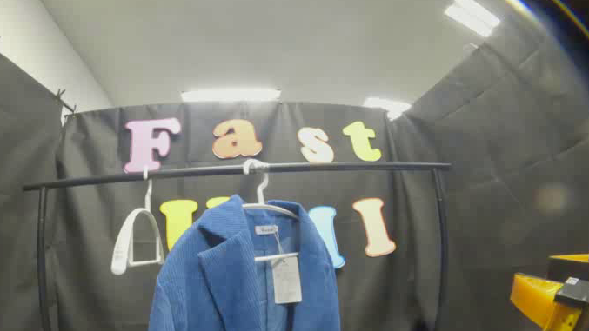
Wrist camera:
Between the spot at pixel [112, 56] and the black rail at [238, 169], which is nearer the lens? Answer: The black rail at [238, 169]
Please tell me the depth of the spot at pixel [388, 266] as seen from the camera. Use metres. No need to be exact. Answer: ~1.1 m
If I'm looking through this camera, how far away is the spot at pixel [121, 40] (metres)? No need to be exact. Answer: ~2.0 m
